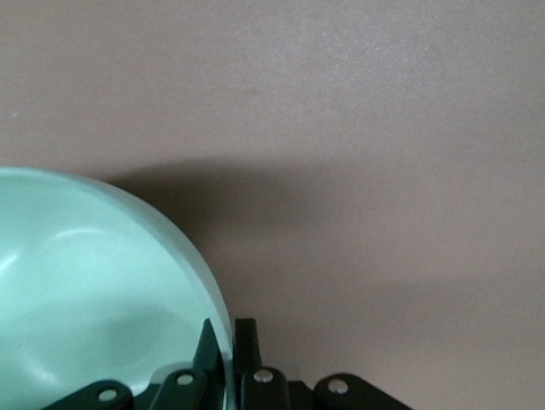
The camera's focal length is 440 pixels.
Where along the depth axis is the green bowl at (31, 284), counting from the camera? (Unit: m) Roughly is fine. 0.18
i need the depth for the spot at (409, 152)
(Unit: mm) 176
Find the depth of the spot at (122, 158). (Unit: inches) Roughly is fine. 7
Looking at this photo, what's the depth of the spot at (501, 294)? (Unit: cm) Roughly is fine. 19
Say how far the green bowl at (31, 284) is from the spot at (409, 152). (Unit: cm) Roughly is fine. 16
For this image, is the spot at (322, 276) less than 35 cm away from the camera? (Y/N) Y
